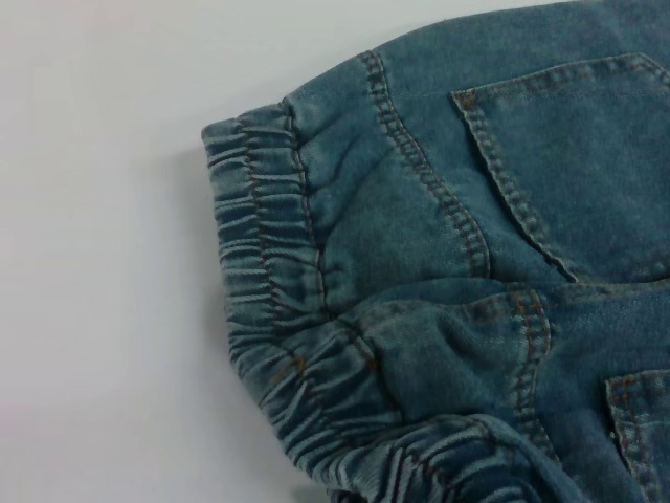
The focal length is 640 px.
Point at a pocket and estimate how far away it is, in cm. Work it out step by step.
Position in the image: (639, 397)
Endpoints: (638, 373), (638, 482)
Apparent size = 482 - 373 = 109 px
True size: about 4.2 cm
Depth = focal length * true size / apparent size = 640 * 4.2 / 109 = 24.7 cm
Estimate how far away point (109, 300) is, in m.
0.275
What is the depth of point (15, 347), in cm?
26.4
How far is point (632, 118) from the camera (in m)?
0.332
